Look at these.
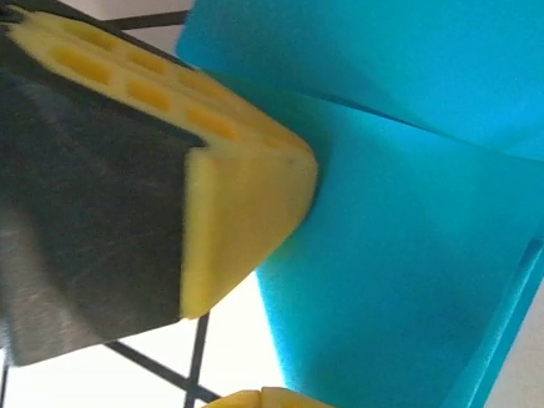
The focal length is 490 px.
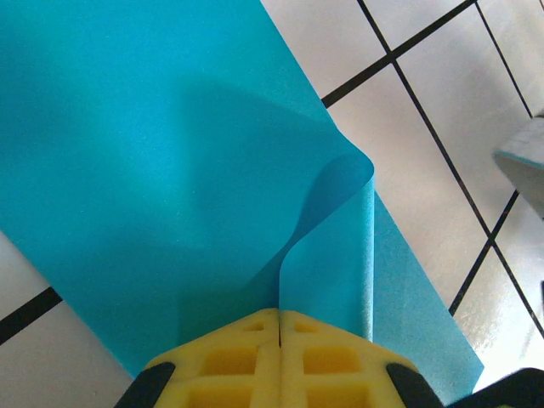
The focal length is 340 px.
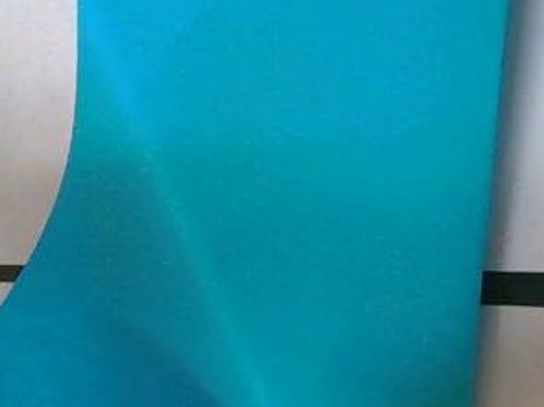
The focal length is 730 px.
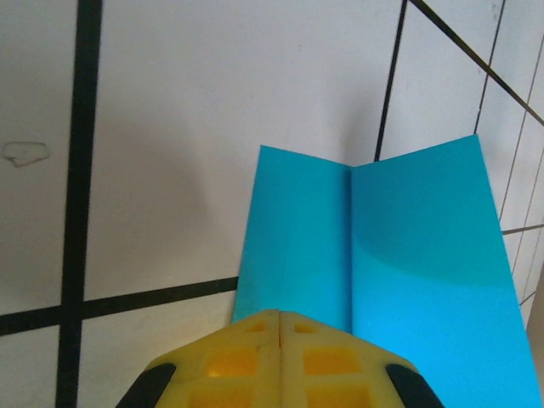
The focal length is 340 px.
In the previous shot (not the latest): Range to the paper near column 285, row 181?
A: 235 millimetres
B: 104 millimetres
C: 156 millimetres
B
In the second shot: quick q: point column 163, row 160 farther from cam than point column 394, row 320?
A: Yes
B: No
B
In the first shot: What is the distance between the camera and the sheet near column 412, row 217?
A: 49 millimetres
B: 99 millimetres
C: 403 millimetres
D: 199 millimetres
B
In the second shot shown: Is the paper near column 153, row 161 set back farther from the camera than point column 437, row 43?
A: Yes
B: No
B
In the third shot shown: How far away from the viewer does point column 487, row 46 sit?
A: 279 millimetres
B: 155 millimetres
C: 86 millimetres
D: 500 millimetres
C
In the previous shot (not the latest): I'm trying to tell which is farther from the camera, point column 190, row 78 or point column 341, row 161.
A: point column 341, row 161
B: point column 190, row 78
B
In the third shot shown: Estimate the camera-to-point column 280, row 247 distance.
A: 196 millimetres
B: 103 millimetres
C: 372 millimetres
B
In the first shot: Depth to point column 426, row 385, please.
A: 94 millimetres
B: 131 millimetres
A
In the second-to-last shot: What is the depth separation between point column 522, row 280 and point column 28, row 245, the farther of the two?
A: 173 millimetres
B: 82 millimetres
B
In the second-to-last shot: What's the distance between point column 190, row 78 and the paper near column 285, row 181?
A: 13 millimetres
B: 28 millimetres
B
